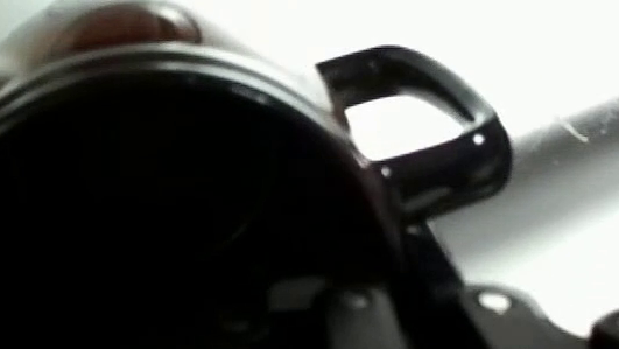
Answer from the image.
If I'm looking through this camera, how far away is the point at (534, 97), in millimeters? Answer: about 304 mm
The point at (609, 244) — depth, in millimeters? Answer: about 312 mm
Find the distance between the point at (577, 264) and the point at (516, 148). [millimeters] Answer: about 45 mm
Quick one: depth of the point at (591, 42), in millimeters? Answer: about 308 mm
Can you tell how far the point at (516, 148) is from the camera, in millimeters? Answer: about 305 mm
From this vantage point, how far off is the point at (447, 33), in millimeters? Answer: about 291 mm
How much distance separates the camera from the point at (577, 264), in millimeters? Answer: about 309 mm
